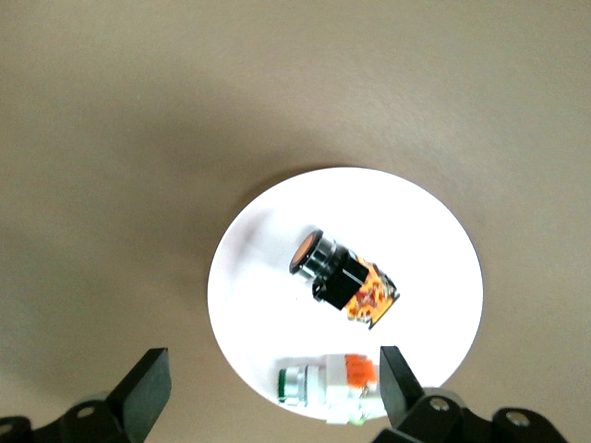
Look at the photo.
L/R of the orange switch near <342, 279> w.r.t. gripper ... right
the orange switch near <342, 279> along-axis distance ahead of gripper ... 64 mm
